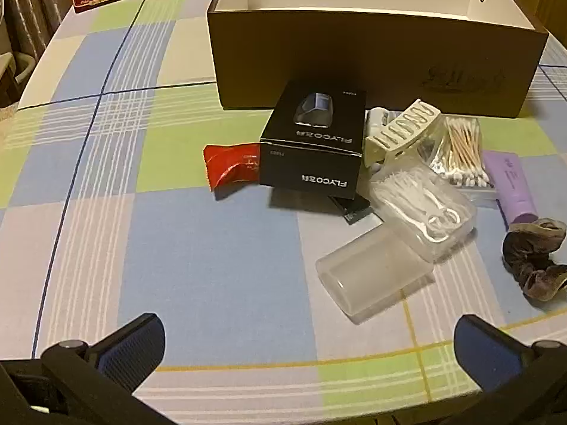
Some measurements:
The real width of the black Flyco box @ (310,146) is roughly 3.0 inches.
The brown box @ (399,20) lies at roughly 15.0 inches from the camera.
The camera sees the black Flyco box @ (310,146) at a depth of 13.2 inches.
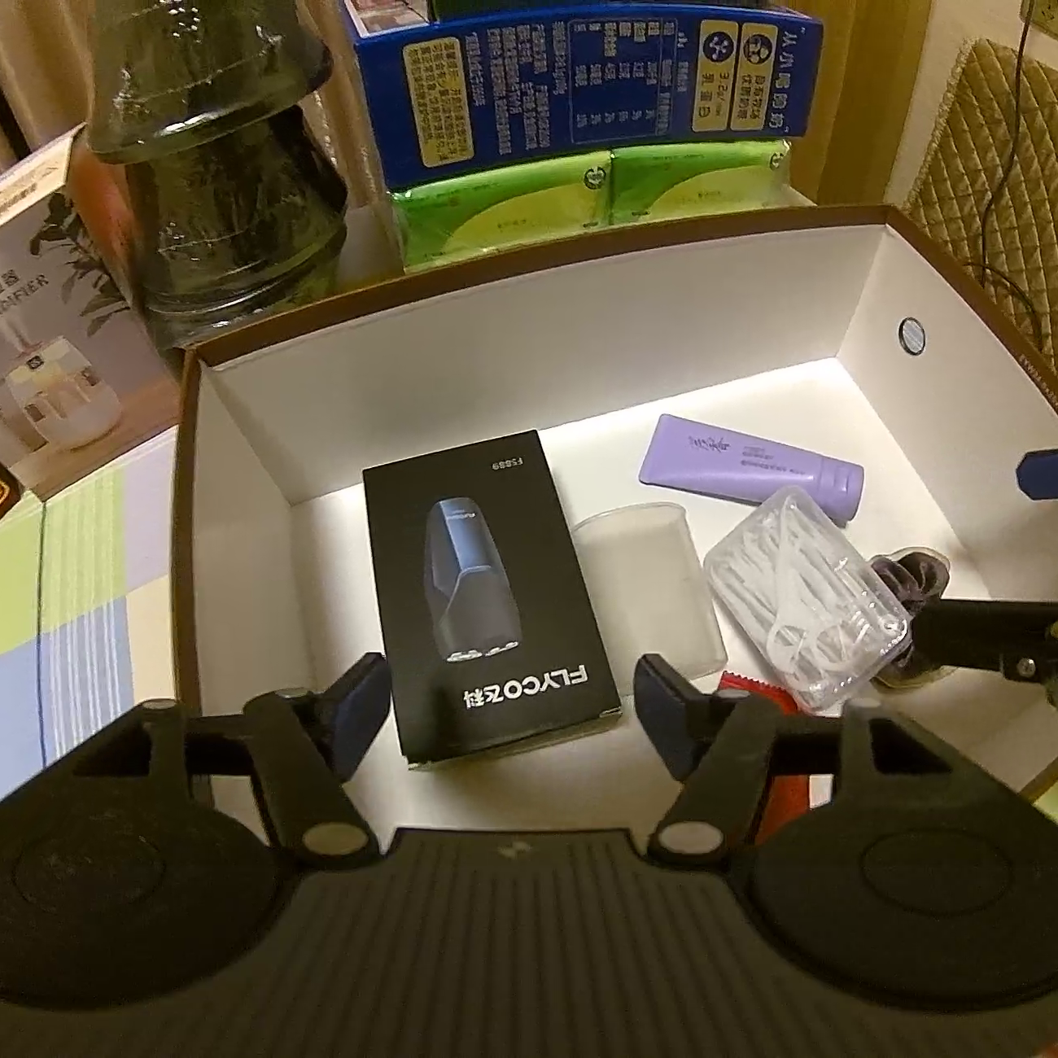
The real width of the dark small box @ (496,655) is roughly 3.1 inches.
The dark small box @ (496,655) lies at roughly 8.4 inches from the camera.
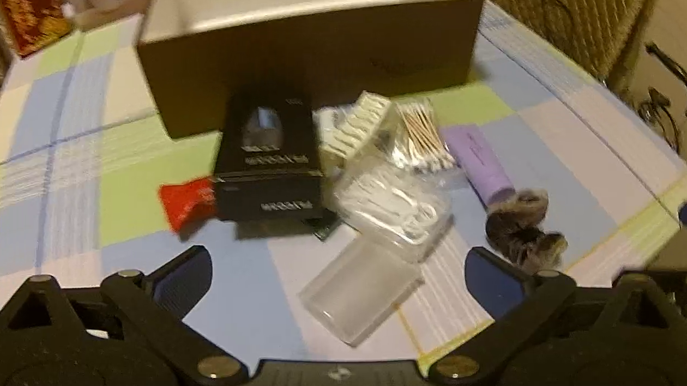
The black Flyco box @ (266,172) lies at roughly 11.0 inches from the camera.
